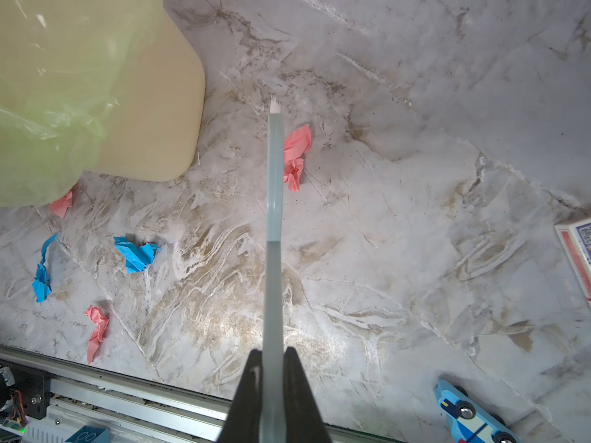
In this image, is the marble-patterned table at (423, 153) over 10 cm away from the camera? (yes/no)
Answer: yes
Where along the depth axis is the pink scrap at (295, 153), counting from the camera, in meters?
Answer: The depth is 0.301 m.
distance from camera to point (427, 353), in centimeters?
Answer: I'd estimate 28.8 cm.
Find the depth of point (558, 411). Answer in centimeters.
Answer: It's roughly 26.8 cm from the lens.
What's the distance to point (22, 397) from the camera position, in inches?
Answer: The depth is 15.2 in.
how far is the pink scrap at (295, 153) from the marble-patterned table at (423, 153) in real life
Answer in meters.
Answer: About 0.143 m apart.
